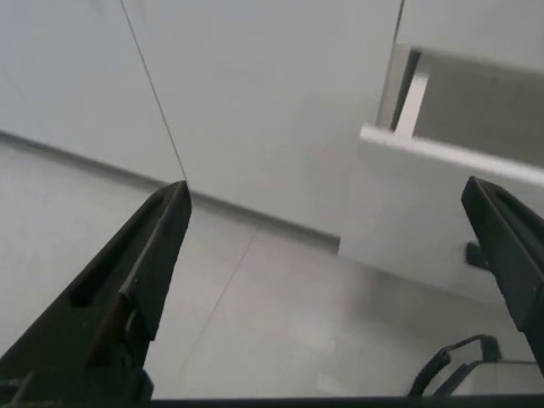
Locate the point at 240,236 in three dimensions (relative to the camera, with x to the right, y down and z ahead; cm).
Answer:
(-7.3, 7.3, 84.8)

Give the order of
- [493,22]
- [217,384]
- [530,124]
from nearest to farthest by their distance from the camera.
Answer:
[493,22] < [530,124] < [217,384]

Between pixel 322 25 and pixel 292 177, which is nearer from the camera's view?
pixel 322 25

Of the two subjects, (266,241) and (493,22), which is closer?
(493,22)

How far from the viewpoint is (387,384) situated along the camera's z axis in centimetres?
66.4

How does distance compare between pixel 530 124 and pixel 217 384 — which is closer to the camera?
pixel 530 124

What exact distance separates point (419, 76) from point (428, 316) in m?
0.517

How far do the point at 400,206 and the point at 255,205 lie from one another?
428 millimetres

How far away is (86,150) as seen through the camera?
0.860m

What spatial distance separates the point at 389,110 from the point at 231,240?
485 millimetres

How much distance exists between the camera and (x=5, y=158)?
1.015 m

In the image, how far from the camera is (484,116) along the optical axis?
558 mm

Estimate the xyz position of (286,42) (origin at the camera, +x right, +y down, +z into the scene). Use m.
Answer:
(0.017, -0.206, 0.470)

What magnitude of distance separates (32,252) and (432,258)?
834mm

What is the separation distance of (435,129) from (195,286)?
55.2cm

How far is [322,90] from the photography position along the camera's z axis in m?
0.501

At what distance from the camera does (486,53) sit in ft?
1.253

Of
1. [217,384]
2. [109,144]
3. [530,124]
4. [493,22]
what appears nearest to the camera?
[493,22]

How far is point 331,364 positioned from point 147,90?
1.943 feet

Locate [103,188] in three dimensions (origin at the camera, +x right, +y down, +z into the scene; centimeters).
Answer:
(-42.2, -3.8, 94.6)

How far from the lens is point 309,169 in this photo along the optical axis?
62.4cm

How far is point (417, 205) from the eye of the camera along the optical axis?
14.10 inches

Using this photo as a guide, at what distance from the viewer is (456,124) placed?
0.547 m
